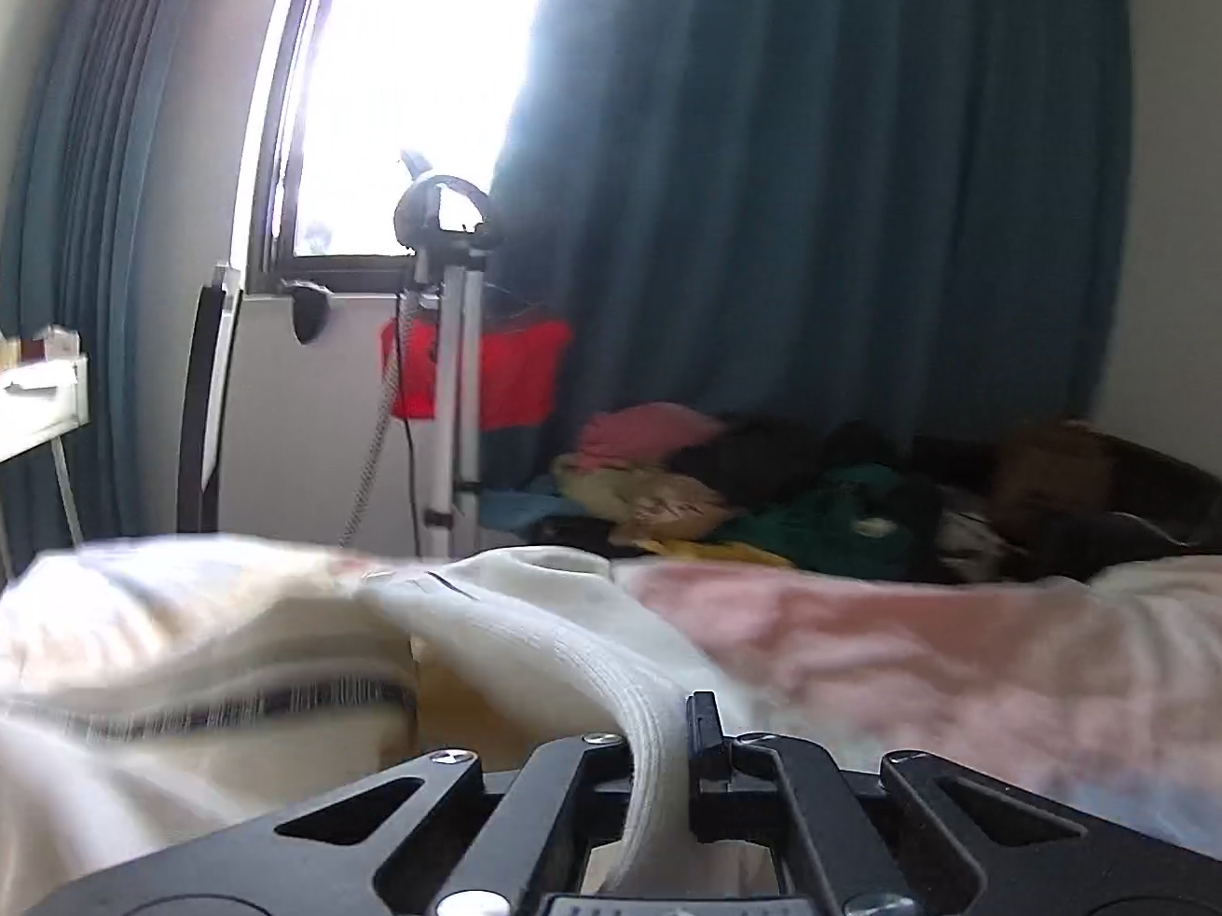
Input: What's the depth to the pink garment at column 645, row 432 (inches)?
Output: 56 in.
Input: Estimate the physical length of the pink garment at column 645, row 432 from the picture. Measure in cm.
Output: 31 cm.
